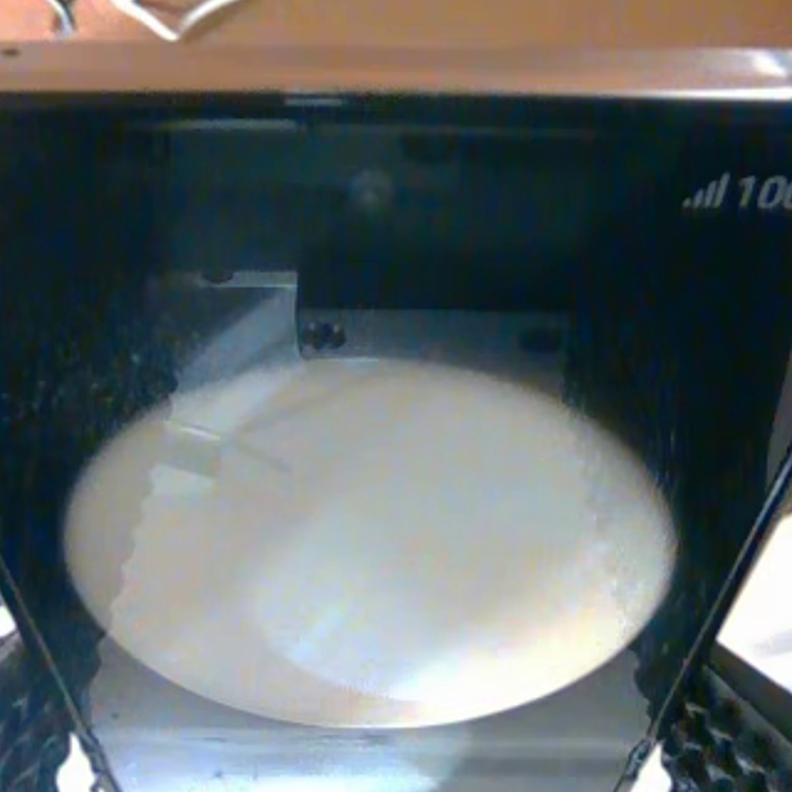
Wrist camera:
- Gripper needs to face the phone. What's the shift across and up/down (cm)? Answer in JSON. Count right and down as positive.
- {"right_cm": 0.1, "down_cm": -4.9}
